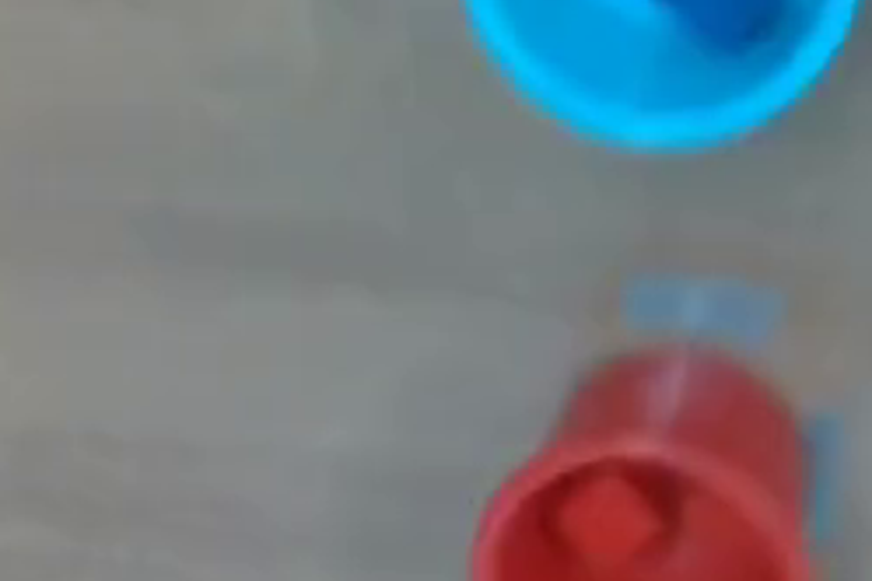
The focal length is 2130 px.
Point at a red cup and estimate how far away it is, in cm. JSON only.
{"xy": [639, 554], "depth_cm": 65.3}
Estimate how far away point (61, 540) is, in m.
0.694
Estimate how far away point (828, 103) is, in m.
0.600
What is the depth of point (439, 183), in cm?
62.8
